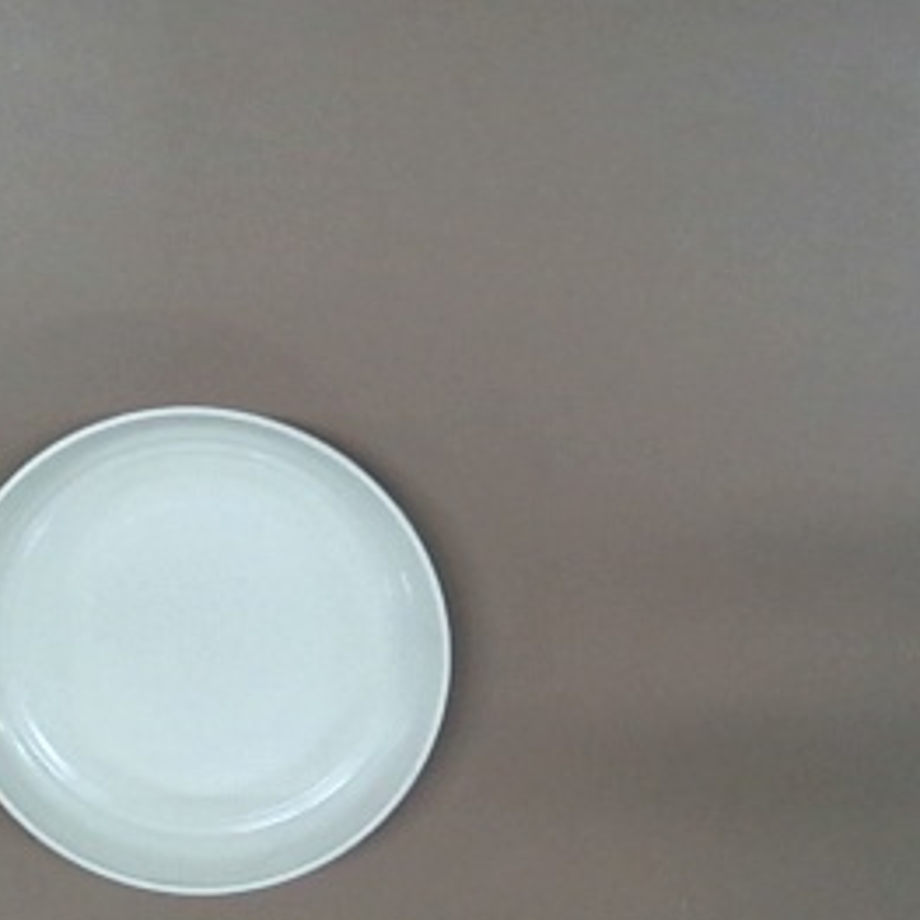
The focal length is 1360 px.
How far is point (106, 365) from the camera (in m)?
0.53
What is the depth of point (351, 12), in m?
0.50
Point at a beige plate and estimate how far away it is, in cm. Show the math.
Position in the image: (190, 652)
Opposite edges: (197, 407), (197, 893)
Apparent size = 893 - 407 = 486 px
Physical size ≈ 20.1 cm
Depth = focal length × physical size / apparent size = 1360 × 20.1 / 486 = 56.2 cm
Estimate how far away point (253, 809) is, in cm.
56.7
